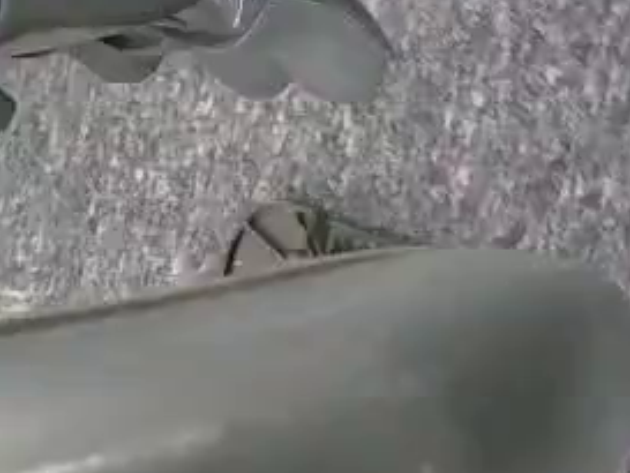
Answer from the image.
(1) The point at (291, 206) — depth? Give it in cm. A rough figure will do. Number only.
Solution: 70
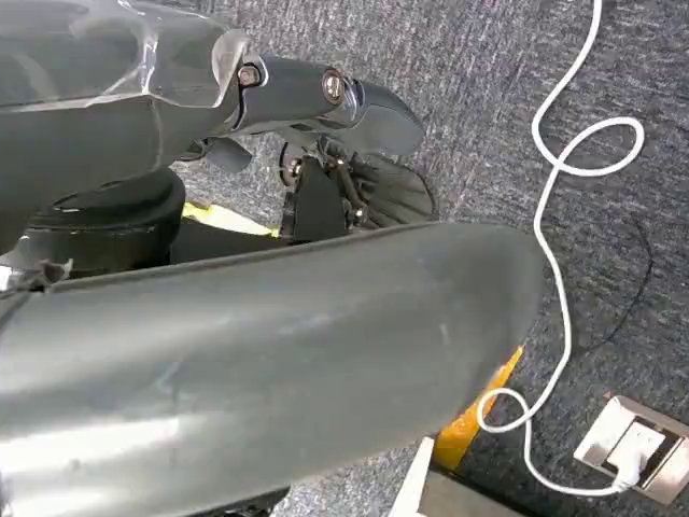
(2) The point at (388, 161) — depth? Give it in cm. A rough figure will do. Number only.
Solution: 67
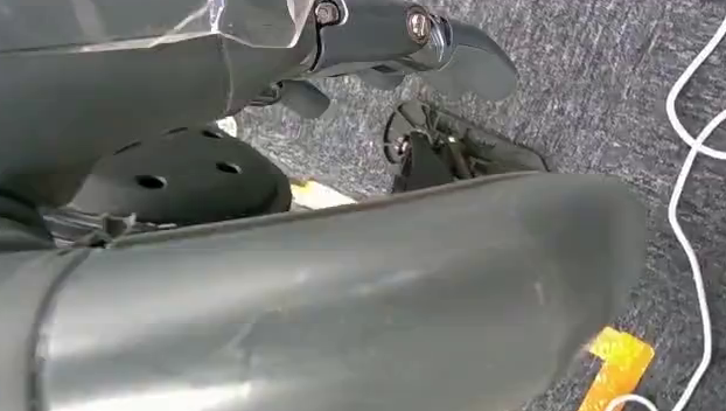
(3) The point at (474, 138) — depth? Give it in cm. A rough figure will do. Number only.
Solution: 67
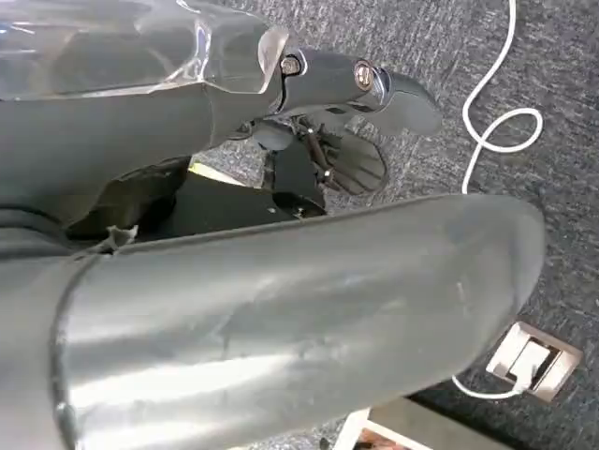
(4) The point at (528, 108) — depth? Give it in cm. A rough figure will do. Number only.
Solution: 59
